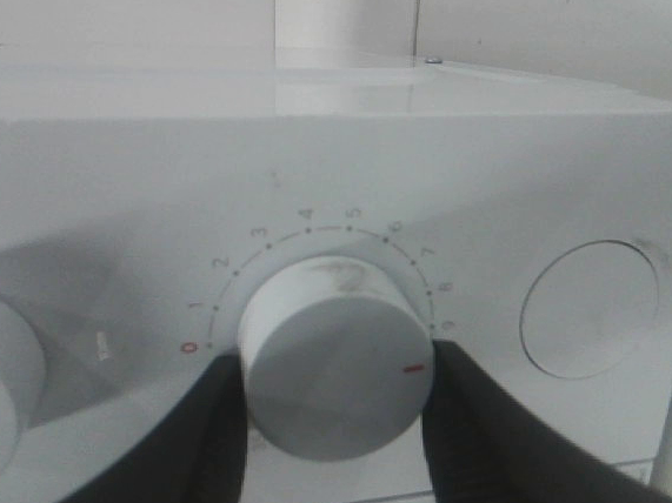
Work out how far the point at (587,133) is from the camera's viewpoint. A rough figure will do. 5 inches.
How far away does the flat circular button located at (587,309) sit from the point where this was shot? A rough figure will do. 5 inches.
The point at (671,316) from the flat circular button located at (587,309), distance? A rough figure will do. 1 inch.
Determine whether the point at (671,316) is located at a distance greater than 10 inches from the camera. No.
